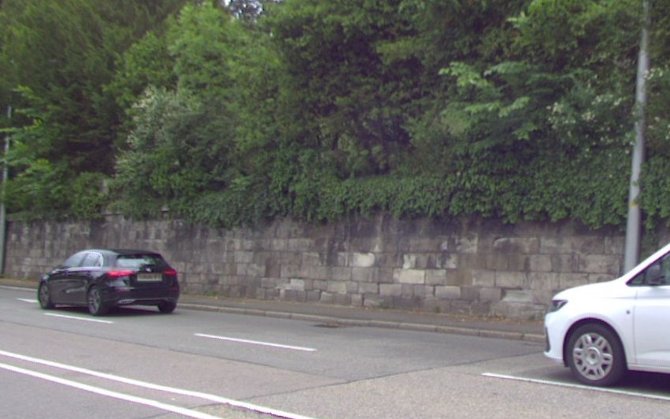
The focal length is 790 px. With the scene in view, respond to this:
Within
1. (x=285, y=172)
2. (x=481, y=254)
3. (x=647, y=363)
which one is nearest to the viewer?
(x=647, y=363)

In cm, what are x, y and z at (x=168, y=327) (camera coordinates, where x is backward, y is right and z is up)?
(-1804, -366, -255)

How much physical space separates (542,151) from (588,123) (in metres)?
1.43

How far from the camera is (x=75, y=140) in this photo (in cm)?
2788

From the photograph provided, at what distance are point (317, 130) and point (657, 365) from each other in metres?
12.2

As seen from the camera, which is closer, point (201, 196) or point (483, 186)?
point (483, 186)

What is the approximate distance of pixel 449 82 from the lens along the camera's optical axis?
524 inches

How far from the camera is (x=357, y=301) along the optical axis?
1710 centimetres

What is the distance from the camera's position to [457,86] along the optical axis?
587 inches

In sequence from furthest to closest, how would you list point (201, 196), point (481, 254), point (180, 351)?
point (201, 196)
point (481, 254)
point (180, 351)

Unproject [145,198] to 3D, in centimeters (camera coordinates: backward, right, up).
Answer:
(-2435, -557, 29)

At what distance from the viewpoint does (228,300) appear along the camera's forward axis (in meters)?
20.7

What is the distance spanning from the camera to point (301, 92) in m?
17.9

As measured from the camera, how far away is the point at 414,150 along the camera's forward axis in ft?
58.0

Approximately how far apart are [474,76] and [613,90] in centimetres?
301

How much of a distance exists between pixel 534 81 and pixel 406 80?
356 centimetres

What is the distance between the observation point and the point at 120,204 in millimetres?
25844

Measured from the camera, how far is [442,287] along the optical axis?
1523 cm

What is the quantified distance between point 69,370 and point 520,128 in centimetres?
811

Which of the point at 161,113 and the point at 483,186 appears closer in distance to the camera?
the point at 483,186

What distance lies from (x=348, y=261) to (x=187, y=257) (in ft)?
21.9

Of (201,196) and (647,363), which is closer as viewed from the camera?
(647,363)

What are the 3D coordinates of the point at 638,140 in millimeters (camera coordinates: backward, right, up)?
(-11925, 4781, 1067)
